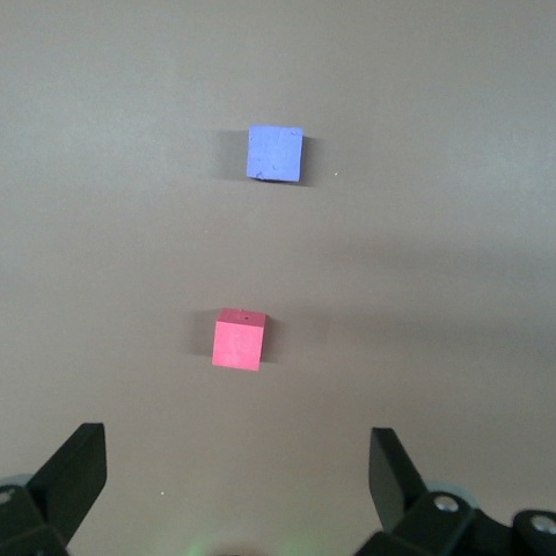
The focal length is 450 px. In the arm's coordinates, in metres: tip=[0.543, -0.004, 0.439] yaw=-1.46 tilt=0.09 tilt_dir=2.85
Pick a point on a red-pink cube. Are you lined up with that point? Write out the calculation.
Red-pink cube: pixel (238, 333)
Spot straight below the gripper: (270, 273)
Gap right in the picture ~ -0.040 m
Gap up in the picture ~ -0.066 m
Picture right, in the arm's axes = (cos(yaw), sin(yaw)) = (cos(-1.46), sin(-1.46)) = (0.111, -0.994)
Picture up, in the arm's axes = (-sin(yaw), cos(yaw)) = (0.994, 0.111)
Move = gap right * picture right + gap up * picture up = -0.040 * (0.111, -0.994) + (-0.066) * (0.994, 0.111) = (-0.070, 0.032) m
Goal = tip + move = (0.543, -0.004) + (-0.070, 0.032) = (0.473, 0.028) m
Length of the move = sqrt((-0.070)**2 + 0.032**2) = 0.077 m
Lined up (within 0.02 m)? 0.077 >= 0.02, so no
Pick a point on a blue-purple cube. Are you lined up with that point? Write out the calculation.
Blue-purple cube: pixel (275, 147)
Spot straight below the gripper: (270, 273)
Gap right in the picture ~ 0.010 m
Gap up in the picture ~ 0.155 m
Picture right, in the arm's axes = (cos(yaw), sin(yaw)) = (cos(-1.46), sin(-1.46)) = (0.111, -0.994)
Picture up, in the arm's axes = (-sin(yaw), cos(yaw)) = (0.994, 0.111)
Move = gap right * picture right + gap up * picture up = 0.010 * (0.111, -0.994) + 0.155 * (0.994, 0.111) = (0.155, 0.007) m
Goal = tip + move = (0.543, -0.004) + (0.155, 0.007) = (0.698, 0.003) m
Length of the move = sqrt(0.155**2 + 0.007**2) = 0.155 m
Lined up (within 0.02 m)? 0.155 >= 0.02, so no
